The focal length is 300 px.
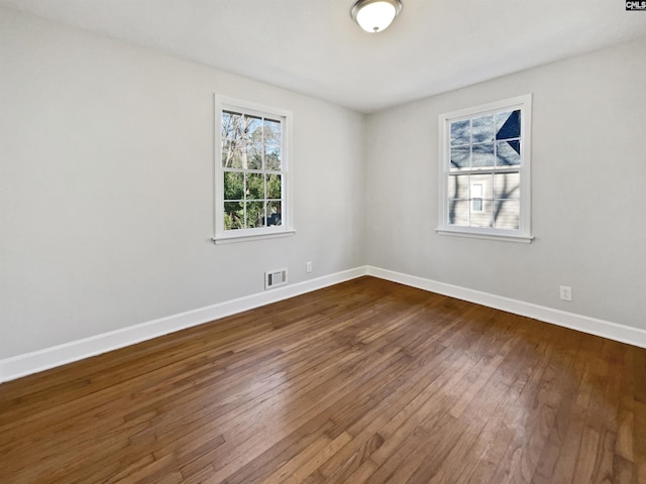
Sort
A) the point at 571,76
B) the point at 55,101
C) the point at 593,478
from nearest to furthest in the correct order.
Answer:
1. the point at 593,478
2. the point at 55,101
3. the point at 571,76

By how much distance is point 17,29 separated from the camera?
7.06 feet

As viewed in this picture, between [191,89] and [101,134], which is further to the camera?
[191,89]

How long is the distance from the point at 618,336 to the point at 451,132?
2760 millimetres

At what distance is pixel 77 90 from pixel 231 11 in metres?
1.38

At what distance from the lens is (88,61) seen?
2.42m

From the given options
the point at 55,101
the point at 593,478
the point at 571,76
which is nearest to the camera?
the point at 593,478

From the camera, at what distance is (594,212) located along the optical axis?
2832mm

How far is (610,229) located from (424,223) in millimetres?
1908

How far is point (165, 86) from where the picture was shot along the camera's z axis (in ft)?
9.20

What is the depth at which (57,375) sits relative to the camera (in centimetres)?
224

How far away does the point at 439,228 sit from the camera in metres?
4.04

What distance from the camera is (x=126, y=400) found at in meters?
1.95

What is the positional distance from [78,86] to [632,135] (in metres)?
4.66

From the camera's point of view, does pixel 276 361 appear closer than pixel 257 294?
Yes

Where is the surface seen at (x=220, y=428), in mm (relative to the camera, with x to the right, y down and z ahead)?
(-582, 1058, 1703)

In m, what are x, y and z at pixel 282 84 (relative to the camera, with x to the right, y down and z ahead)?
(-0.48, -1.87, 3.55)

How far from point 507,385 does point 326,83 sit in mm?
3454

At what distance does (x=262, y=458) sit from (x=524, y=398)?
166 centimetres

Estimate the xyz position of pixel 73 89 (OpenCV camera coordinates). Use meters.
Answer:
(-1.97, -1.21, 2.37)

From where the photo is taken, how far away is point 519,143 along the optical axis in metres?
3.31

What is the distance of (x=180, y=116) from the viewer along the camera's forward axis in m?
2.91
